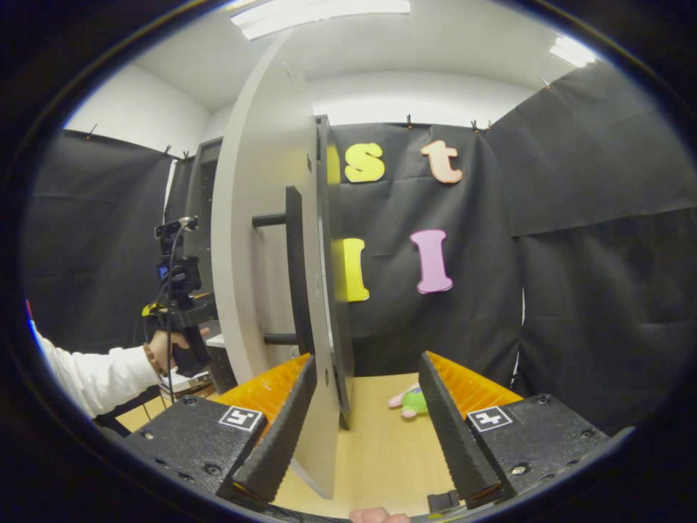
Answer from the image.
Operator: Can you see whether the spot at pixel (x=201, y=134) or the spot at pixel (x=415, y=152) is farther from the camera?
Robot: The spot at pixel (x=201, y=134).
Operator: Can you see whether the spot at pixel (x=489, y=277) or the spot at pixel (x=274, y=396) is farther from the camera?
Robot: The spot at pixel (x=489, y=277).
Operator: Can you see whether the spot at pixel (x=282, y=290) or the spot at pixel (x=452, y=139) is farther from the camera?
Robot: The spot at pixel (x=452, y=139).
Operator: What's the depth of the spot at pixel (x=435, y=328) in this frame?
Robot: 89.0 centimetres.
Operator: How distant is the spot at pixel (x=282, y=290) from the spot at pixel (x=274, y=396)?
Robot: 12.7 centimetres.
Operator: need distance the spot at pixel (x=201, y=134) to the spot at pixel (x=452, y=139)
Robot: 175.8 centimetres.
